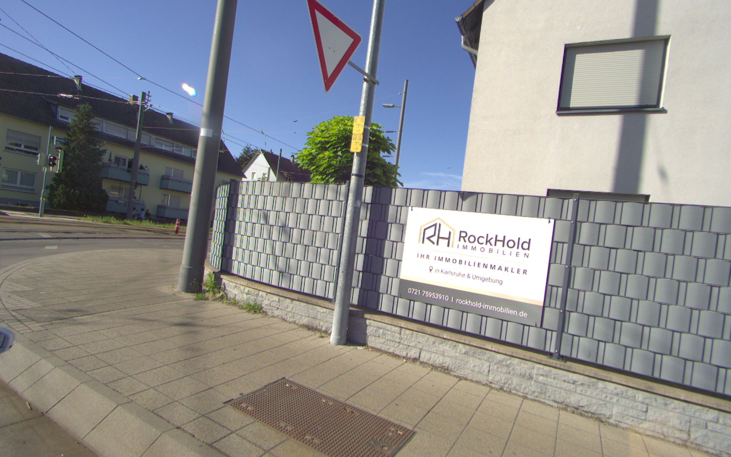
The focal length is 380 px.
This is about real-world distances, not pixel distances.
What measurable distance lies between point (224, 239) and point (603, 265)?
17.1 feet

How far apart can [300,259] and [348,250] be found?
97 cm

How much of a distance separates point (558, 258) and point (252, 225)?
4.09 meters

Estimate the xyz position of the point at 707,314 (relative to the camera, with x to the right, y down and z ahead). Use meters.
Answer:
(2.71, 0.58, 2.99)

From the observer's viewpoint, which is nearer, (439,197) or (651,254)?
(651,254)

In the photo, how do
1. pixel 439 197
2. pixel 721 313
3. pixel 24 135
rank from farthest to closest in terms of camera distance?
pixel 24 135, pixel 439 197, pixel 721 313

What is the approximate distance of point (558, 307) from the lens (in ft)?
11.5

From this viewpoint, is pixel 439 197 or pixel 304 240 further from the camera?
pixel 304 240

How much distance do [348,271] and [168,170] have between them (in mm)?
41514

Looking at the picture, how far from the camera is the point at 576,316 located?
3.43 meters

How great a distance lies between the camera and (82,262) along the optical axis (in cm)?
776

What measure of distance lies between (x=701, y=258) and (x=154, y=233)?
21786 mm

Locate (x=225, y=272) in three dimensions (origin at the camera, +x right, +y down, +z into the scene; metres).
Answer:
(-2.30, 0.52, 6.12)

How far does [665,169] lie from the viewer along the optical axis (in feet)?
23.0

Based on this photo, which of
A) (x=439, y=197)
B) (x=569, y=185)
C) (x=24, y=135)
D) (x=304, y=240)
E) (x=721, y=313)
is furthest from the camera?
(x=24, y=135)

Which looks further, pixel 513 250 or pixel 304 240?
pixel 304 240

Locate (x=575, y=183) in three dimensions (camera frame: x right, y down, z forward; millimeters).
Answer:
(4235, -1079, 7631)

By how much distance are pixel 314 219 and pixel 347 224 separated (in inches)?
28.6

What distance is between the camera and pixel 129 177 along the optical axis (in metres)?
34.6

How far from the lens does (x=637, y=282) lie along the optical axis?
323 cm

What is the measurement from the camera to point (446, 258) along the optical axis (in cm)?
406

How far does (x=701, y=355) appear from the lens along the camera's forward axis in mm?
2977

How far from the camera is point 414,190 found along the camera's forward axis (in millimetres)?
4259
